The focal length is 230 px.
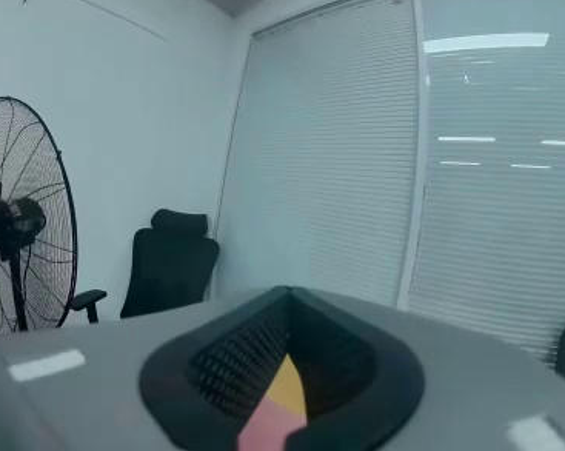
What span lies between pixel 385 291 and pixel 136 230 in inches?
54.58

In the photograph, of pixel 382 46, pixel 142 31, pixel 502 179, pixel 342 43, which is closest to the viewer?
pixel 502 179

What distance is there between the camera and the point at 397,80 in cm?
78.0

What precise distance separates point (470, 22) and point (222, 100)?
1.52m

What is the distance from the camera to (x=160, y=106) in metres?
1.25

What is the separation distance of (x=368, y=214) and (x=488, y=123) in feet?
1.87

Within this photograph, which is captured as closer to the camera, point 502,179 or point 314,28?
point 502,179

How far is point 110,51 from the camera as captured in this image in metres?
0.93

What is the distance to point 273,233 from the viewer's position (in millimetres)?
1194

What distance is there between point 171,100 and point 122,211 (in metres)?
0.77

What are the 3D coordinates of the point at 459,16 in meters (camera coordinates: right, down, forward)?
(0.760, -0.835, 0.569)

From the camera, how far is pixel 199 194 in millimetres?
1578

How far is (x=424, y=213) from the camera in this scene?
0.77 m

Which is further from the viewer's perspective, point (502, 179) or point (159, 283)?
point (159, 283)

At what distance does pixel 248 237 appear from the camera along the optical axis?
1.30 m

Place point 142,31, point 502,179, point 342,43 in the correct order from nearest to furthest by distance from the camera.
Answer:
point 502,179, point 342,43, point 142,31

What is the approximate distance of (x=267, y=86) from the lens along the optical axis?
1215 millimetres

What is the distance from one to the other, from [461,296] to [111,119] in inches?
72.91

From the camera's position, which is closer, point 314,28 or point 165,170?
point 314,28

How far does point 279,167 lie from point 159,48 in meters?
1.14

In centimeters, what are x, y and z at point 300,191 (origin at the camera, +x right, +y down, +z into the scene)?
(8.8, -15.9, 109.0)

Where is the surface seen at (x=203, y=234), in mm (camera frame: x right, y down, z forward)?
(-497, 68, 1456)

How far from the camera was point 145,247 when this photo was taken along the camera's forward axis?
1306 mm
